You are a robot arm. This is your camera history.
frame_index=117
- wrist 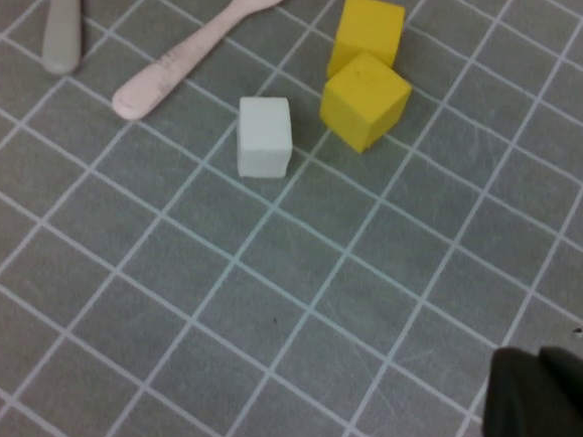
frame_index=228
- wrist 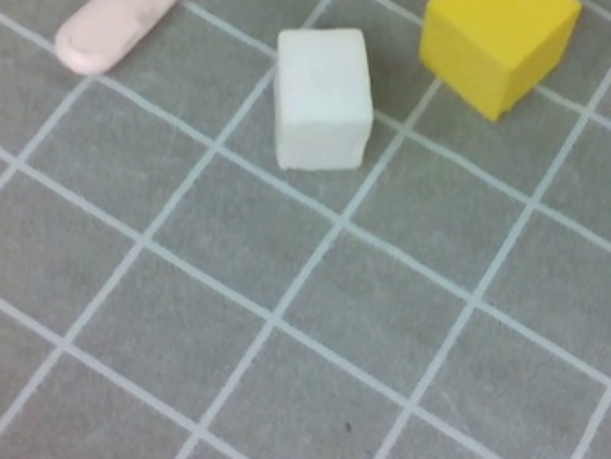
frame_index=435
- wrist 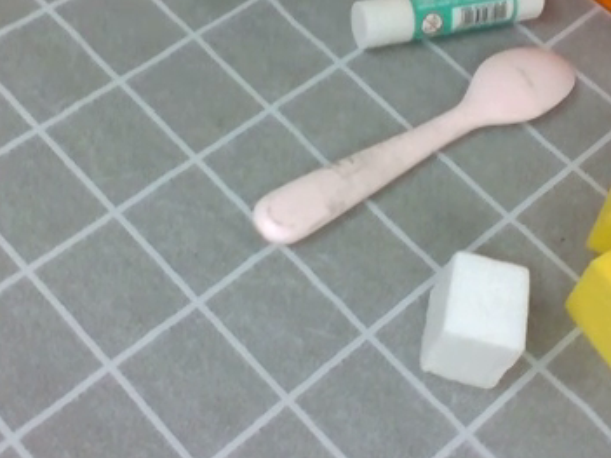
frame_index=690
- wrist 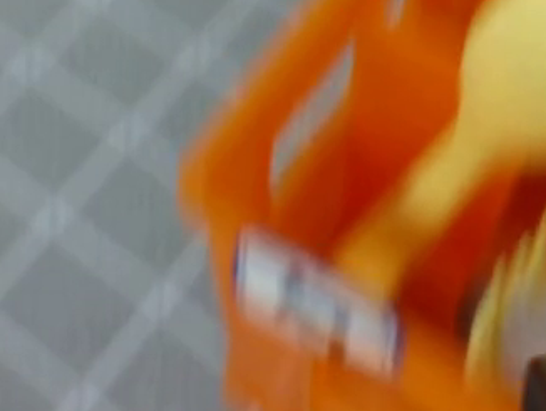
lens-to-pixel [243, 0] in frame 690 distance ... 15.3 in.
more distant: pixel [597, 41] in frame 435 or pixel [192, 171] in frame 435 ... Pixel [597, 41] in frame 435.
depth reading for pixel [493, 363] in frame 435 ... 14.3 in.
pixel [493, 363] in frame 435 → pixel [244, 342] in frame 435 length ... 3.5 in.
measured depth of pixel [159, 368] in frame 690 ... 13.2 in.
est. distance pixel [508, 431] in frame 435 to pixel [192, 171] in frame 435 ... 6.1 in.
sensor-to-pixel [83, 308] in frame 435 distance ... 14.9 in.
